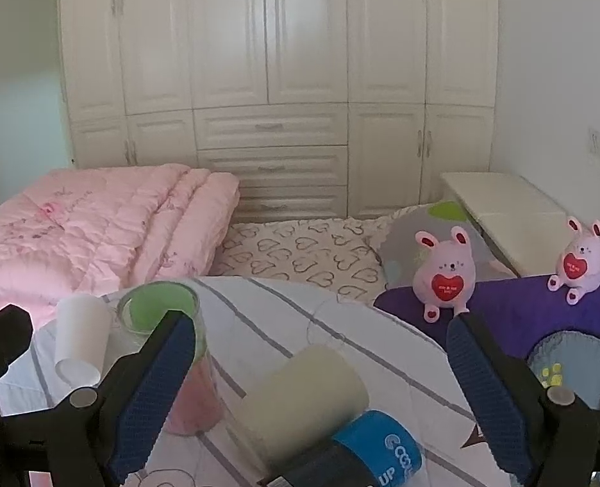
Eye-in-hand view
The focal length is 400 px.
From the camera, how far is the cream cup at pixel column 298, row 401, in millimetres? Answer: 290 millimetres
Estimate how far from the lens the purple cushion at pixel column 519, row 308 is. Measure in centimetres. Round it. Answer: 67 centimetres
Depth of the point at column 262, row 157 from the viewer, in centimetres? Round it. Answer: 202 centimetres
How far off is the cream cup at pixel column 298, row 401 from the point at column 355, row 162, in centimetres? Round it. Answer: 183 centimetres
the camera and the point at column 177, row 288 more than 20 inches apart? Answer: No
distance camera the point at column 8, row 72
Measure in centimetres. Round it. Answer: 204 centimetres
